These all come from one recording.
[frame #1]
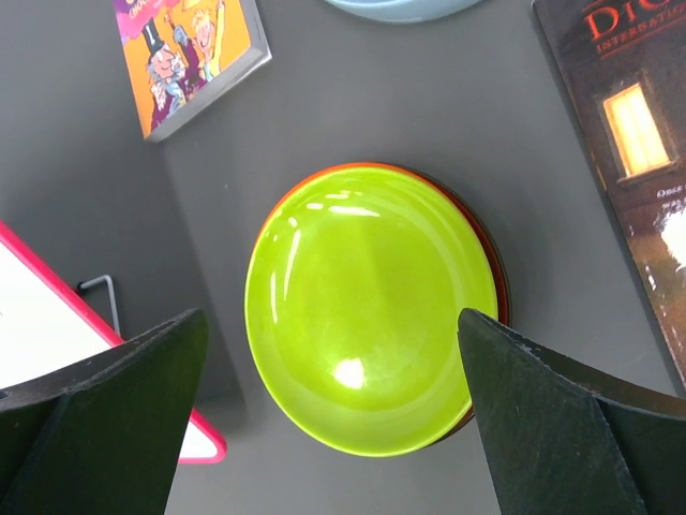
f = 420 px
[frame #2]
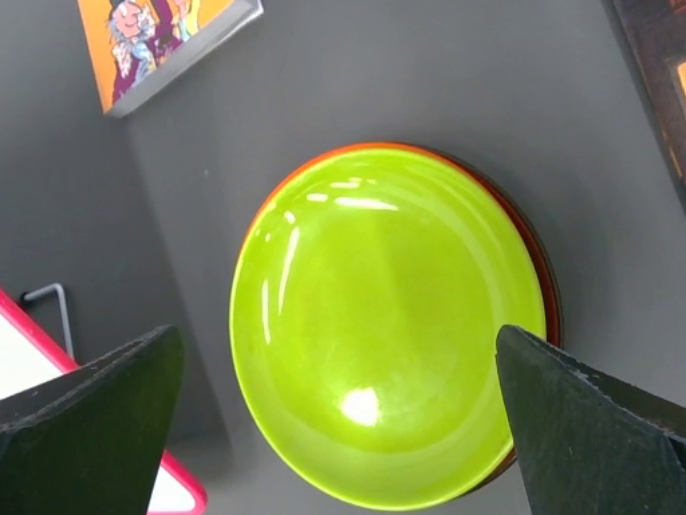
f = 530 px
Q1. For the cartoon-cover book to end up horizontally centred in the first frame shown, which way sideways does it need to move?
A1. Right.

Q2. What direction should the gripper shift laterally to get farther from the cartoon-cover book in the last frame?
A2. Right.

